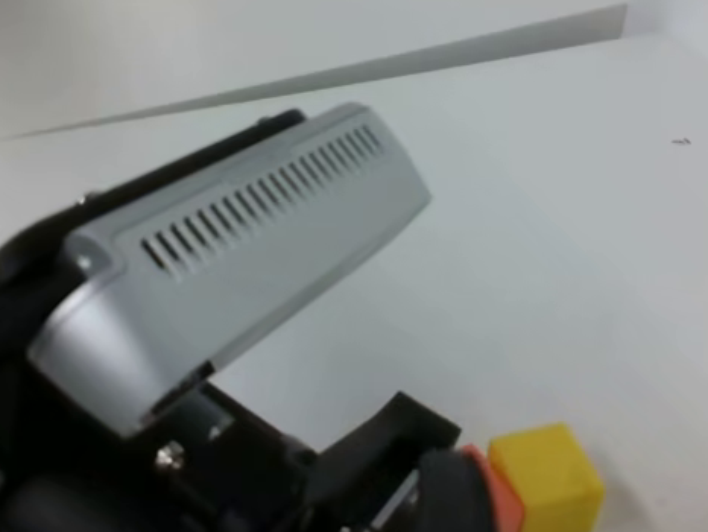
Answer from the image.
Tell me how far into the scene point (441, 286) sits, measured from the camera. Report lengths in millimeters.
Depth: 501 millimeters.
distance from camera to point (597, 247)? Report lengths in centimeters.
53.2 centimeters or so.
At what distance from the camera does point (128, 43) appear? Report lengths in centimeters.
Point (128, 43) sits about 66.4 centimeters away.
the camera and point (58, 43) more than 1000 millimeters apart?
no
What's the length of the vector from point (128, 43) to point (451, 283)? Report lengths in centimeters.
Just about 31.9 centimeters.
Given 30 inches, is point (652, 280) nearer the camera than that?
yes
